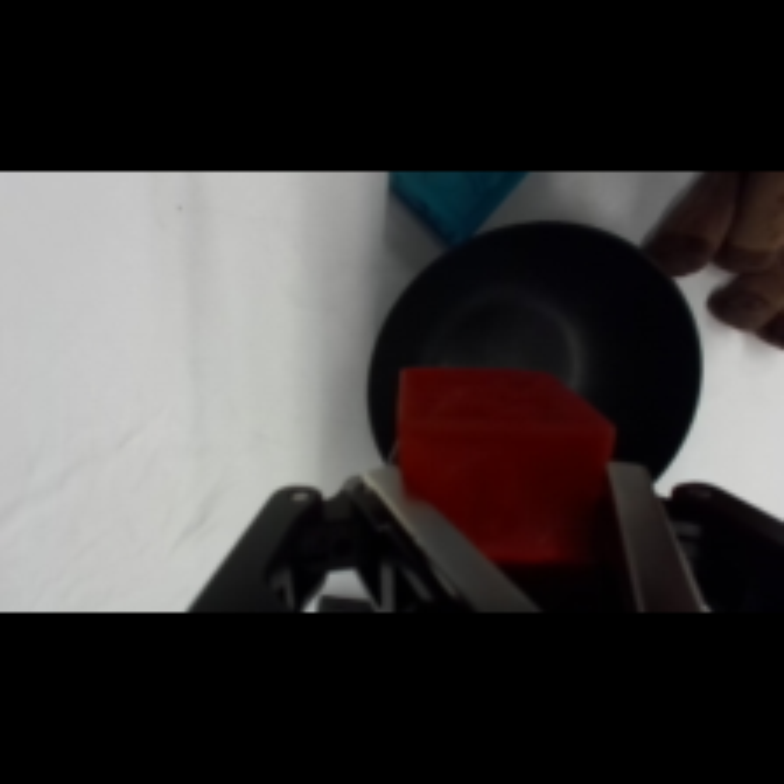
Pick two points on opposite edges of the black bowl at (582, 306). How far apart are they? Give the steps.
Real size: about 16.7 cm
Opposite edges: (383, 334), (697, 355)
Apparent size = sqrt((697 - 383)^2 + (355 - 334)^2) = 315 px
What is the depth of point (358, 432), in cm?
29.4
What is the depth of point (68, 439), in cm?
29.6
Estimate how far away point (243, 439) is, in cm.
29.5
